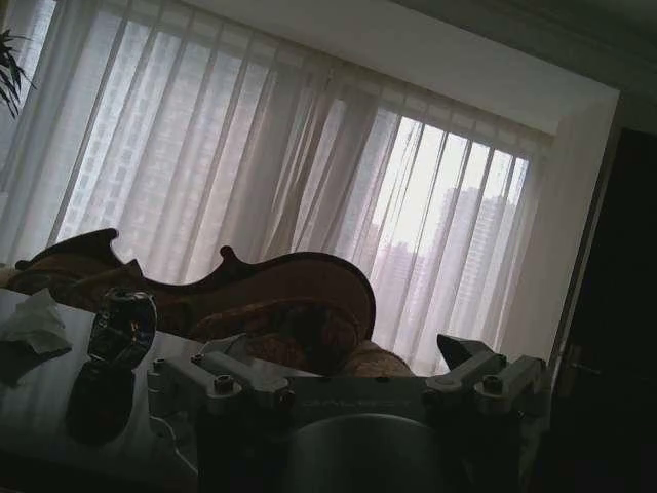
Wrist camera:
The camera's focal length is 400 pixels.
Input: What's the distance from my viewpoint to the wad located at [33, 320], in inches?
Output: 19.9 inches
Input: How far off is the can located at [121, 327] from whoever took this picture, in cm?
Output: 49.3 centimetres
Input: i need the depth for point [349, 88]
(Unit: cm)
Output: 266.4 centimetres
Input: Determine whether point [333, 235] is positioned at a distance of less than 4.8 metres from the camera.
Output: Yes
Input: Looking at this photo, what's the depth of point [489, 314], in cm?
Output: 273.1 centimetres
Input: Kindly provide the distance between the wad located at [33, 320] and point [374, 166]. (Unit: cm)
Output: 236.9 centimetres
